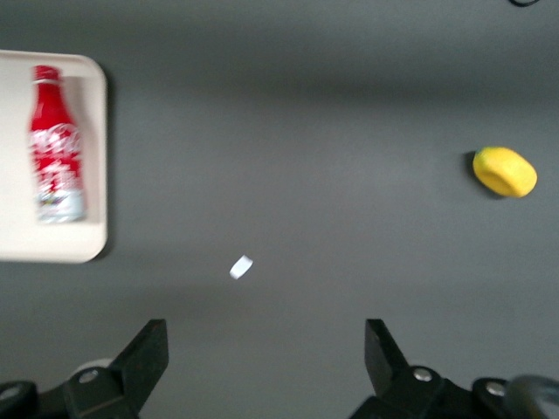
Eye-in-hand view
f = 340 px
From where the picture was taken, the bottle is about 40.8 centimeters away.
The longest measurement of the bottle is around 19.2 centimeters.
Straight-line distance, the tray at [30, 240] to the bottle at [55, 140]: 14.7 centimeters.
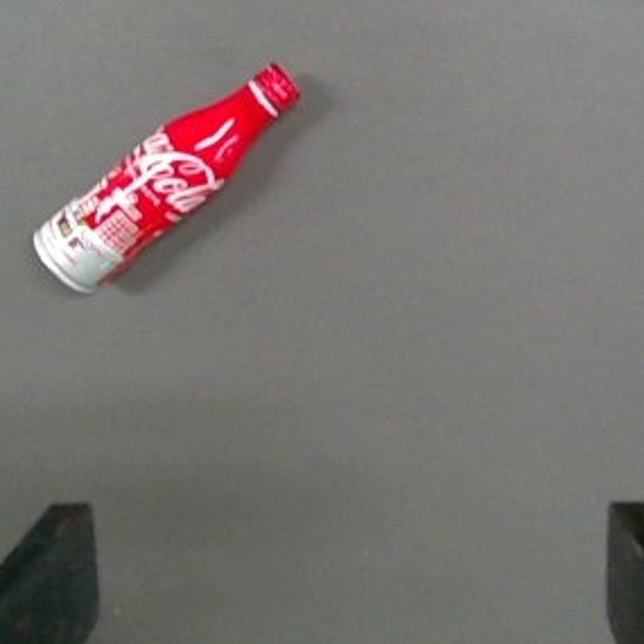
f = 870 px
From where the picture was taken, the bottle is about 51.7 centimeters away.
